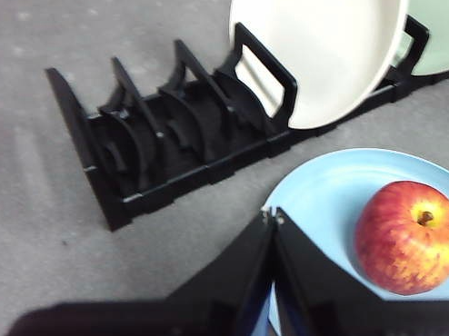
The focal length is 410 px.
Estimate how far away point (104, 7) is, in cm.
52.9
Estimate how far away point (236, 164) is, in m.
0.37
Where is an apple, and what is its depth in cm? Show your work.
Position in the image: (409, 234)
Edges: (374, 283), (443, 194)
Size in the image = sqrt((443 - 374)^2 + (283 - 194)^2) = 113 px
Real size: about 7.8 cm
Depth = focal length * real size / size in the image = 410 * 7.8 / 113 = 28.3 cm
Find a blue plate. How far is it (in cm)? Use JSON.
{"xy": [324, 195], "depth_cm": 35.5}
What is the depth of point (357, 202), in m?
0.35
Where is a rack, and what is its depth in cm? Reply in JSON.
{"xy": [129, 148], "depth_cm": 35.5}
